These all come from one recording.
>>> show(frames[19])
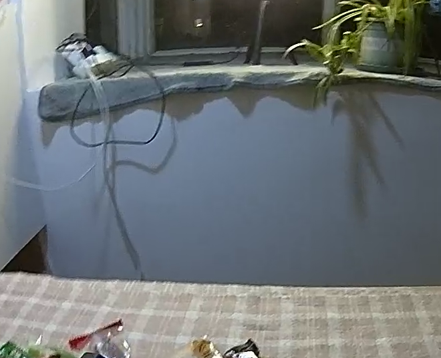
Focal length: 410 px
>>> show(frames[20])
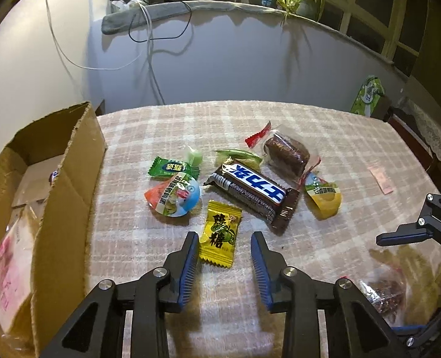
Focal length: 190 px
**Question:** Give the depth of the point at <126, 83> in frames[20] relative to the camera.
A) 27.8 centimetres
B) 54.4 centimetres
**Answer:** B

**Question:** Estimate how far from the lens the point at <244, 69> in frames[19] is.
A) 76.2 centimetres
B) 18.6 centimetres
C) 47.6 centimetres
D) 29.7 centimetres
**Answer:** A

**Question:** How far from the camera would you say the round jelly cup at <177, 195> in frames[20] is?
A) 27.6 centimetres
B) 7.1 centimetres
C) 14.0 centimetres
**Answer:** C

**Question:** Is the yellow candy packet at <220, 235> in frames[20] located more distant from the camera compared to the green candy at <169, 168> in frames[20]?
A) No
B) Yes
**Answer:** A

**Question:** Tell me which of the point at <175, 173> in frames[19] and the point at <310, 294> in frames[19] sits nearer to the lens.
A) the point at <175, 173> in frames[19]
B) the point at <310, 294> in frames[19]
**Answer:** B

